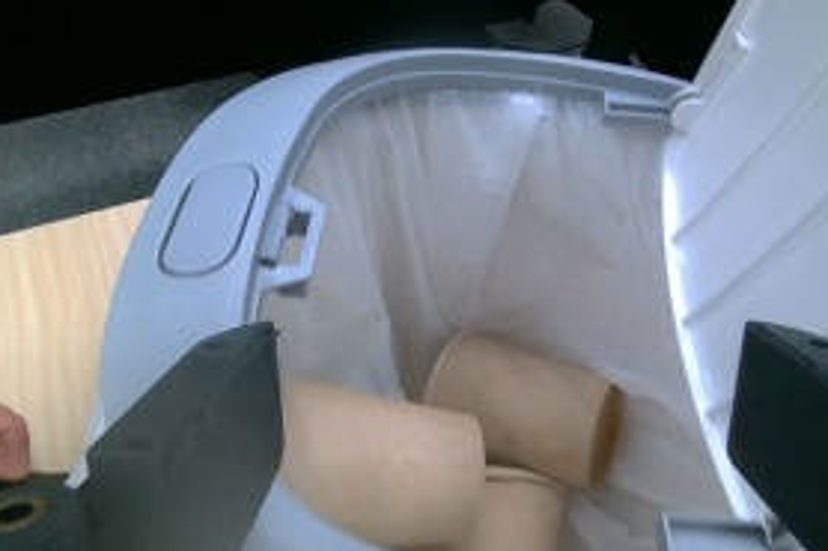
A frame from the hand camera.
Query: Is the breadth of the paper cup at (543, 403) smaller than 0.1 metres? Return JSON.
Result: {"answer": true}
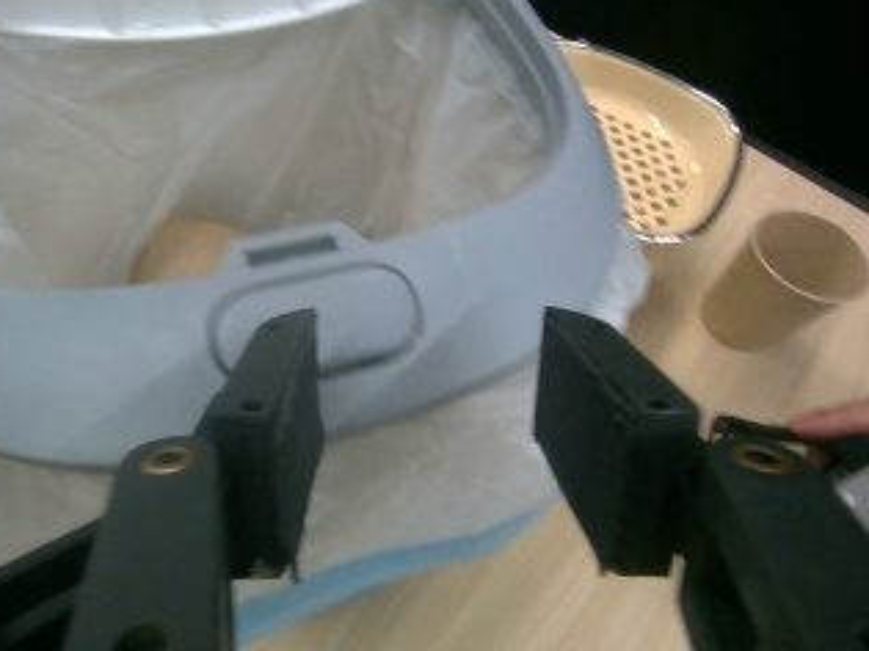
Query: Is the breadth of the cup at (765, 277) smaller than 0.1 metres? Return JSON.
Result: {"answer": true}
